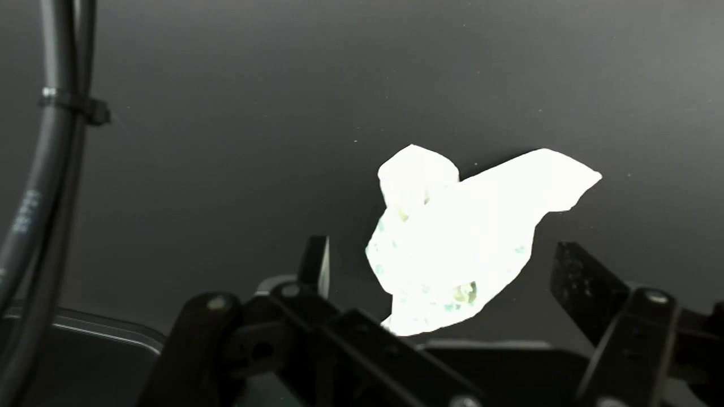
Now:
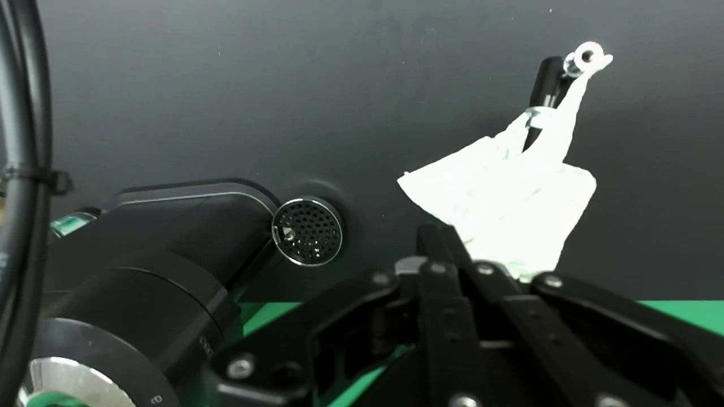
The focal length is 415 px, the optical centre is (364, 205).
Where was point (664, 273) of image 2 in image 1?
out of view
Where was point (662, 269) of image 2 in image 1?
out of view
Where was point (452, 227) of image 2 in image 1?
moved
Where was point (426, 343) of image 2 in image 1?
on the gripper
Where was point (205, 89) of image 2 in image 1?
[141, 246]
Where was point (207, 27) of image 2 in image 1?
[159, 198]
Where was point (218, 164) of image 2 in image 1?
[133, 310]
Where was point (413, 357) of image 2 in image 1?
on the gripper
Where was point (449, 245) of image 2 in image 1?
on the gripper
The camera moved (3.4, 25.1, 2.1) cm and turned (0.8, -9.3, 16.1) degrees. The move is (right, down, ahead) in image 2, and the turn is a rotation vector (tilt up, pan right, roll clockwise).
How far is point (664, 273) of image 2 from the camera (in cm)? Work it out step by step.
Same point in image 1: out of view, so can't triangulate
Depth ≈ 48.7 cm
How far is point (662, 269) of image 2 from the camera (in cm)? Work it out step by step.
Same point in image 1: out of view, so can't triangulate
Depth ≈ 48.7 cm
